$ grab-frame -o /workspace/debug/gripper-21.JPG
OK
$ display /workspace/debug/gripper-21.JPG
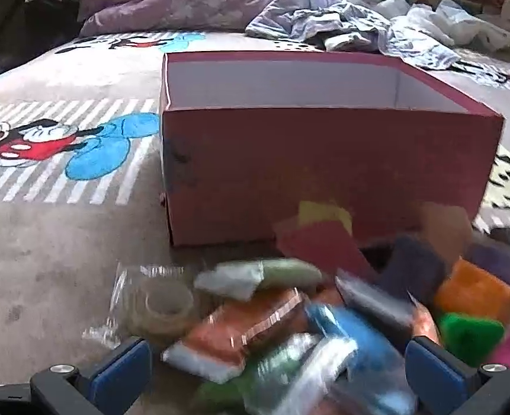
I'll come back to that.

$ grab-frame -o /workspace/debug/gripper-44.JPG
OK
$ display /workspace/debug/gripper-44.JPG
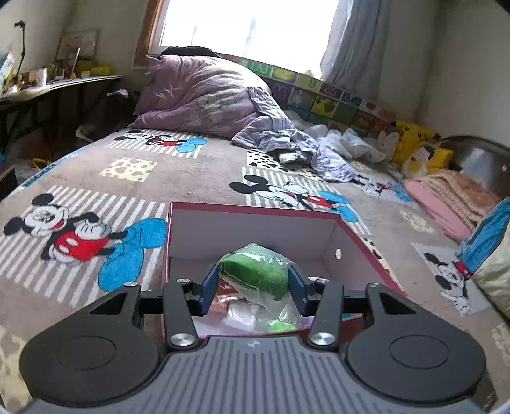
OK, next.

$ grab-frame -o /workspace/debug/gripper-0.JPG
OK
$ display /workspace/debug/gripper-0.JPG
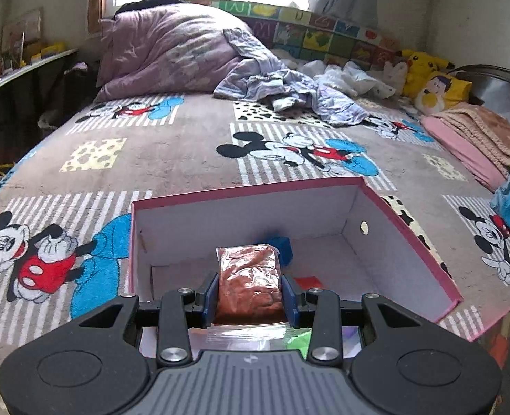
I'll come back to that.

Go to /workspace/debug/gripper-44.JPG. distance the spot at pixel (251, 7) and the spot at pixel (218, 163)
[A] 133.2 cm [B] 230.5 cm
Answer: A
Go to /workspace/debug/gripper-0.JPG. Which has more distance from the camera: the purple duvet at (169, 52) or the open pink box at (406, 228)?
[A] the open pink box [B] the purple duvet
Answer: B
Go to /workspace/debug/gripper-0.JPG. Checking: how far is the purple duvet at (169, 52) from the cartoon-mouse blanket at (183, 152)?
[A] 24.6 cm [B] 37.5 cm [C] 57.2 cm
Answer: C
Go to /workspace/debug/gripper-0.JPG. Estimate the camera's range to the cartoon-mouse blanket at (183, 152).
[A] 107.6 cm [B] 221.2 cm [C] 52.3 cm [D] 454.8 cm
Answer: C
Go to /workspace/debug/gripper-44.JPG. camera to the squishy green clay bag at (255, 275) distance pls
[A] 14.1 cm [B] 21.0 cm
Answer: A
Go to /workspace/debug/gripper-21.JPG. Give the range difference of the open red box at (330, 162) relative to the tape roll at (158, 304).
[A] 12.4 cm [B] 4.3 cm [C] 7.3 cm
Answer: C
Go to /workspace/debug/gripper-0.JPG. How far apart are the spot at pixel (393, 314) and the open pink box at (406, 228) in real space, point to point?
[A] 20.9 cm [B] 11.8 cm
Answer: A
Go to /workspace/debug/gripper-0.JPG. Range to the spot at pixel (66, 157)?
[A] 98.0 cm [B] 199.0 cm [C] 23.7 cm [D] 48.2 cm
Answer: D
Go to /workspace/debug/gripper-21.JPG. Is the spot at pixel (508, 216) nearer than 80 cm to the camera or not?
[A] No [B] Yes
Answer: B
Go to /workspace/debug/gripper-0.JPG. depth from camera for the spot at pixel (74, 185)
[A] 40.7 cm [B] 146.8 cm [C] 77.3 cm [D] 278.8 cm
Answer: A
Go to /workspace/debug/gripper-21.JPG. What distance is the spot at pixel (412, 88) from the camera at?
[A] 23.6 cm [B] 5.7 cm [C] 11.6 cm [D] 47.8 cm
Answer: D
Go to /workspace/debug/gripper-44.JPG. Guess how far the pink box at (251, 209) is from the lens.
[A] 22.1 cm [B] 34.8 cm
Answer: B
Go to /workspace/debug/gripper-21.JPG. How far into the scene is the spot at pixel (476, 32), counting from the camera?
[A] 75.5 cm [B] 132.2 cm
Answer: B
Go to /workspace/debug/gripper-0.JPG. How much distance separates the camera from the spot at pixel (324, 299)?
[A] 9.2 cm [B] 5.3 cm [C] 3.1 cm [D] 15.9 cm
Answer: A
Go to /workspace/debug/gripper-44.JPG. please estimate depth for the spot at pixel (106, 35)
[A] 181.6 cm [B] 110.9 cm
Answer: B
